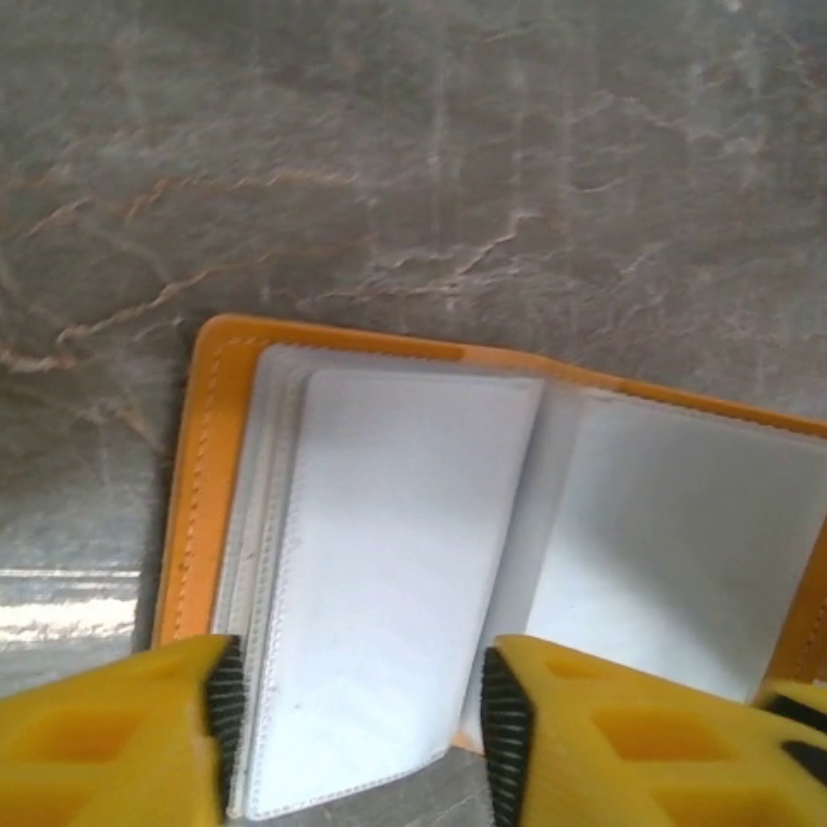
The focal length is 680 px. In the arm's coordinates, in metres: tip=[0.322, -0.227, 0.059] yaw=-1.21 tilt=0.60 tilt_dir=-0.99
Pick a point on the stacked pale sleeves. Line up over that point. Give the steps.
Stacked pale sleeves: at (395, 552)
Going straight down, the gripper lands at: (262, 566)
Error right in the picture ≈ 0.026 m
Error up in the picture ≈ -0.005 m, after correcting for the viewing angle (in raw pixels, the point is above the landing spot)
Picture right, in the arm's axes = (cos(yaw), sin(yaw)) = (cos(-1.21), sin(-1.21)) = (0.353, -0.936)
Picture up, in the arm's axes = (-sin(yaw), cos(yaw)) = (0.936, 0.353)
Move = error right × picture right + error up × picture up = 0.026 × (0.353, -0.936) + (-0.005) × (0.936, 0.353) = (0.004, -0.026) m
Target = tip + move = (0.322, -0.227) + (0.004, -0.026) = (0.326, -0.253) m
Distance to move = √(0.004² + (-0.026)²) = 0.026 m
Already lined up (within 0.02 m)? 0.026 ≥ 0.02, so no
